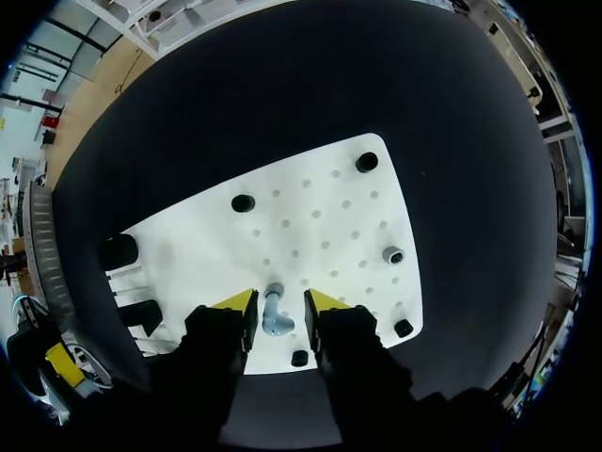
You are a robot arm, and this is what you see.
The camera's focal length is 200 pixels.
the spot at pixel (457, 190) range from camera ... 0.11 metres
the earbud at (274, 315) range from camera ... 0.10 metres
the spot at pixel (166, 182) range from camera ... 0.14 metres
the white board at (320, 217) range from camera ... 0.12 metres
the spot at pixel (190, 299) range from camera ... 0.14 metres
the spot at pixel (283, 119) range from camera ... 0.13 metres
